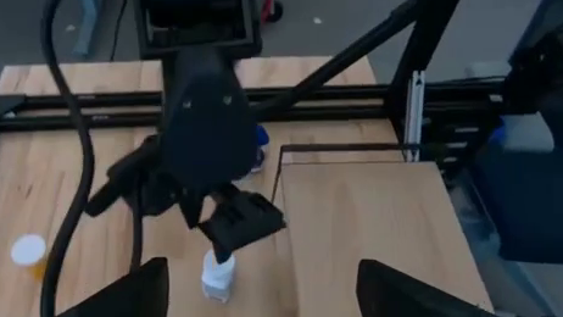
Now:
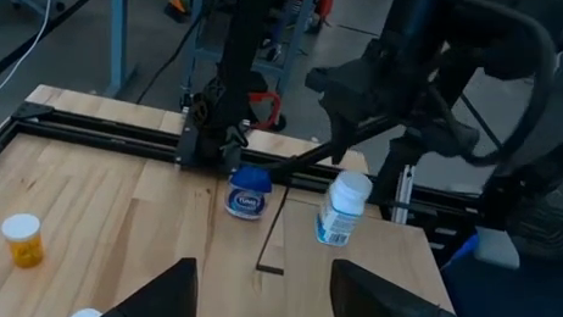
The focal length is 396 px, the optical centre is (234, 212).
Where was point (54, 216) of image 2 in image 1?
[59, 221]
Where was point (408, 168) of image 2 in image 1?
[417, 75]
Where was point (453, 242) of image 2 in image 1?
[477, 139]
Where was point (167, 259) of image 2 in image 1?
[178, 239]
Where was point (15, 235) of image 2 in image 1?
[25, 261]
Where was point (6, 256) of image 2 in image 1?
[27, 274]
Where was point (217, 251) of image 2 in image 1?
hidden
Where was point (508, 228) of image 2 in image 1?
[541, 108]
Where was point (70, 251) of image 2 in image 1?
[84, 254]
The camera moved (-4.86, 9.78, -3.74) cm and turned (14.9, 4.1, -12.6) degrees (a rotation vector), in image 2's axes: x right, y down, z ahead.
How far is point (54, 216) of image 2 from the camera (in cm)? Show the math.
In image 1: (59, 221)
Lens distortion: small
Corrected for the turn = (59, 221) rotated by (-14.9, -4.1, 12.6) degrees = (9, 283)
Parallax in y = 283 − 216 = 67 px
Pixels from centre = 283 − 212 = 71 px
Depth = (focal length × move down − pixels from centre × move ahead) ÷ parallax = (396 × 9.78 − 71 × (-3.74)) ÷ 67 = (3872.88 − (-265.54)) ÷ 67 = 4138.42 ÷ 67 = 61.8 cm
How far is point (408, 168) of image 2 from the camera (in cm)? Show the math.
In image 1: (417, 75)
Lens distortion: small
Corrected for the turn = (417, 75) rotated by (-14.9, -4.1, 12.6) degrees = (390, 221)
Parallax in y = 221 − 168 = 53 px
Pixels from centre = 221 − 212 = 9 px
Depth = (focal length × move down − pixels from centre × move ahead) ÷ parallax = (396 × 9.78 − 9 × (-3.74)) ÷ 53 = (3872.88 − (-33.66)) ÷ 53 = 3906.54 ÷ 53 = 73.7 cm
